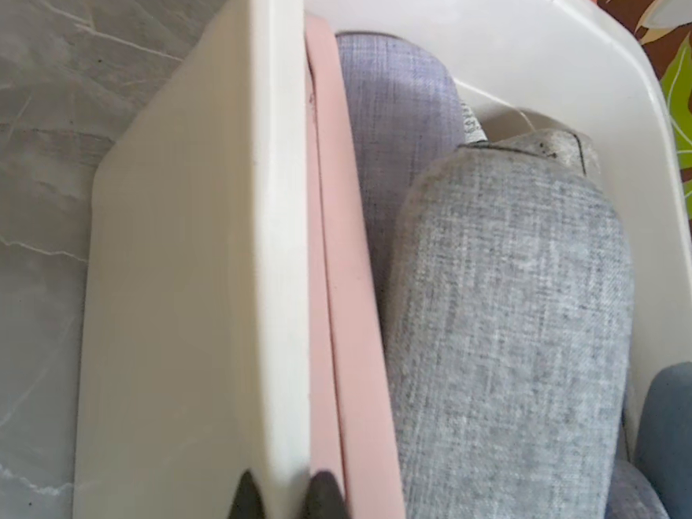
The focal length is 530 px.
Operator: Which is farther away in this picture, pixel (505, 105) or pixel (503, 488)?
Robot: pixel (505, 105)
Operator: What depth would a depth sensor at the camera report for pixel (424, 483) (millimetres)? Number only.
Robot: 125
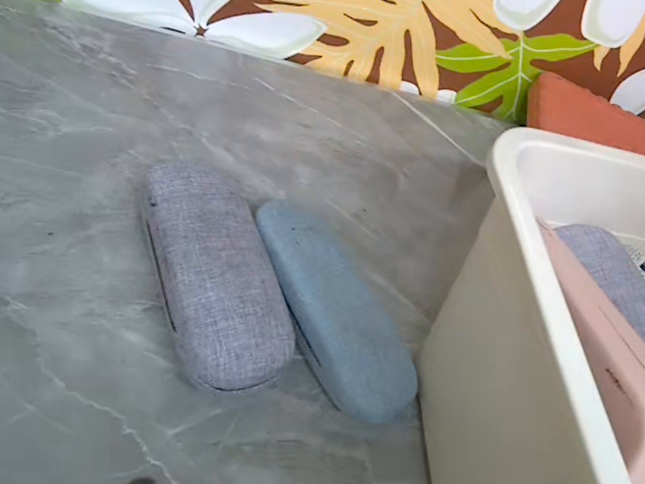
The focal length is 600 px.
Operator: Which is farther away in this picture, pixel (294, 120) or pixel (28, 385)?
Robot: pixel (294, 120)
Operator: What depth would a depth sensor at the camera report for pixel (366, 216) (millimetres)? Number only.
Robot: 495
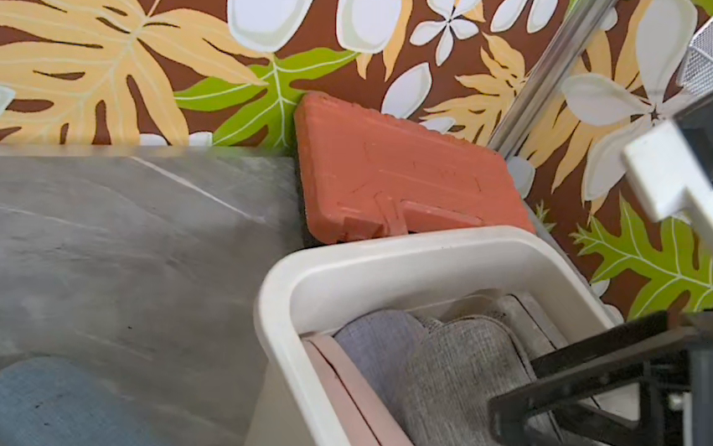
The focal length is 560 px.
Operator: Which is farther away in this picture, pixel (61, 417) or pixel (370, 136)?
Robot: pixel (370, 136)
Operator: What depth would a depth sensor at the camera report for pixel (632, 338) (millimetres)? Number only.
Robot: 238
